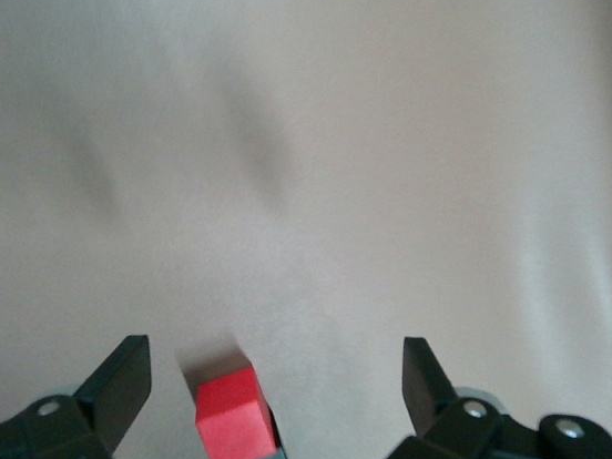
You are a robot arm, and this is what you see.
Do we move right or left to line up with the red cube?
1. right
2. left
2
Where does the red cube lie vertically with respect to the gripper's line of approach, according to the wrist camera?
1. up: 6 centimetres
2. down: 6 centimetres
2
Distance the end effector must still advance to come level with the red cube?
1. 11 centimetres
2. 6 centimetres
2
